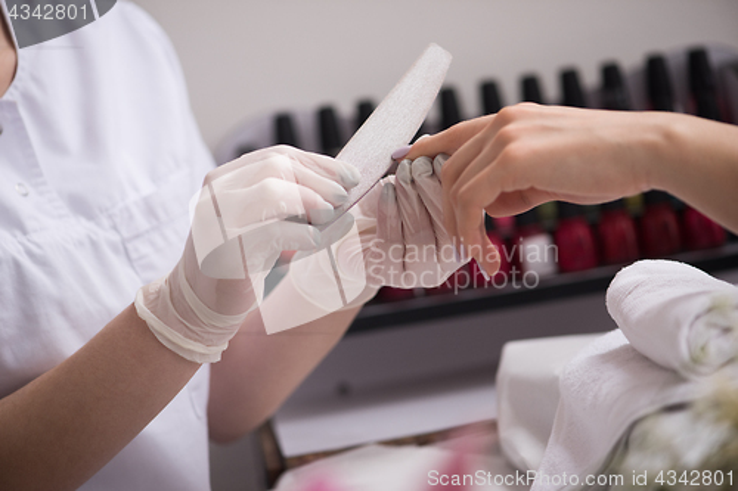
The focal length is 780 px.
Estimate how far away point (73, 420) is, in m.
0.217
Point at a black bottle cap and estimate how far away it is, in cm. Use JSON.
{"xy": [703, 84], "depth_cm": 38.4}
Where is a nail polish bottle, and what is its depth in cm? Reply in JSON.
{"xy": [712, 111], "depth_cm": 37.7}
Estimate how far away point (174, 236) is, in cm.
28.2
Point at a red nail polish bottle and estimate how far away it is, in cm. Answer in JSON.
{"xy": [502, 254], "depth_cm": 34.6}
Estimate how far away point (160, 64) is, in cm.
31.2
